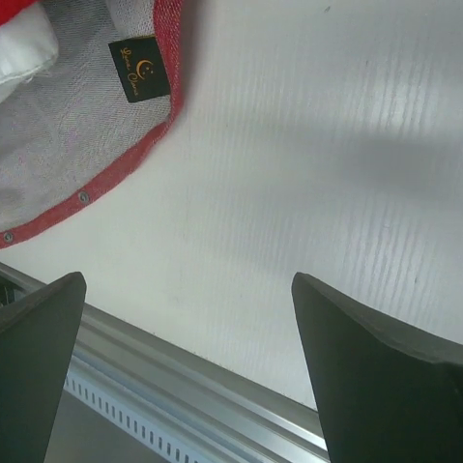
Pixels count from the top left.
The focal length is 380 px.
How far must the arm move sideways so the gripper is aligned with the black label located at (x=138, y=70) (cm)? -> Left 3.7 centimeters.
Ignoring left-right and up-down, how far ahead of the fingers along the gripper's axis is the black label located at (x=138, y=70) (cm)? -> Roughly 17.2 centimeters.
